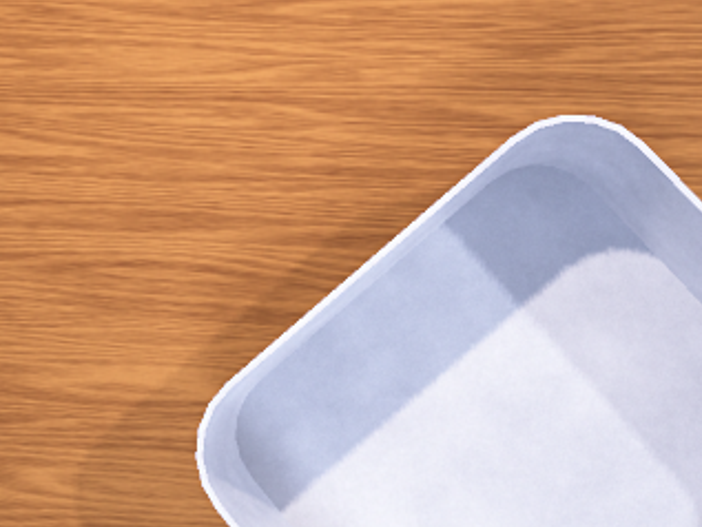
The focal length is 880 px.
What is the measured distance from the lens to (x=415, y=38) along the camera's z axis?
18.77 inches

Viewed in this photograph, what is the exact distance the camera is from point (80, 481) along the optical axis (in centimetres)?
45.9

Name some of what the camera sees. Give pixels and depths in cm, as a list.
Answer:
- bin (563, 463): 44.9 cm

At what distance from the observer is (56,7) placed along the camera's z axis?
0.486 metres

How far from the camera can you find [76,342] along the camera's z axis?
0.467 meters

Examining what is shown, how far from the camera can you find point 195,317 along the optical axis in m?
0.466
